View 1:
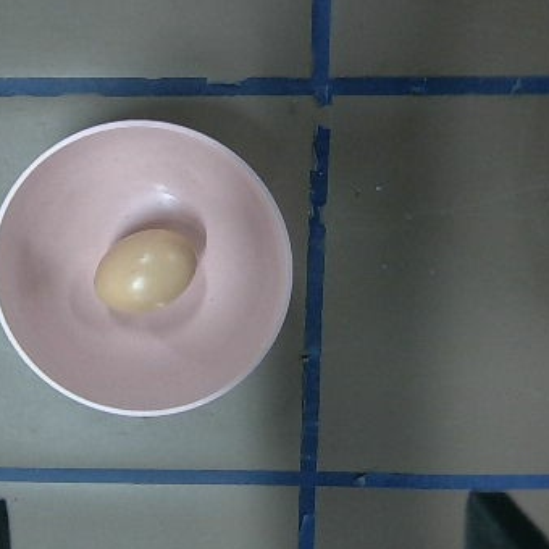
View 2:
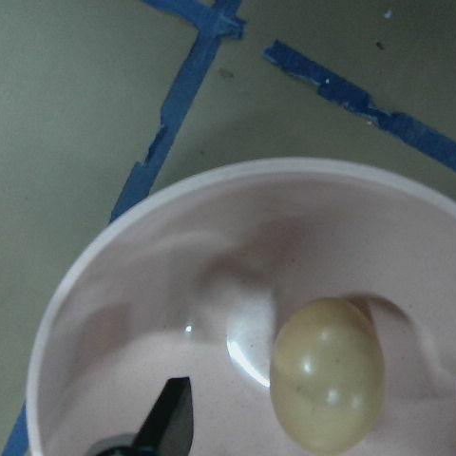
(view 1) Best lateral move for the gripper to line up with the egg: left.
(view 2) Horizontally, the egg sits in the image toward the right.
